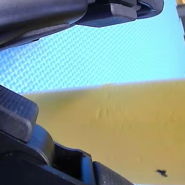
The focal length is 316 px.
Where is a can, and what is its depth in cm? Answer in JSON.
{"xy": [143, 129], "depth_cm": 14.9}
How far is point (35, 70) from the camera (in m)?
0.223
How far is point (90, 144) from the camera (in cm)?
16.1
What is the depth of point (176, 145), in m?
0.143
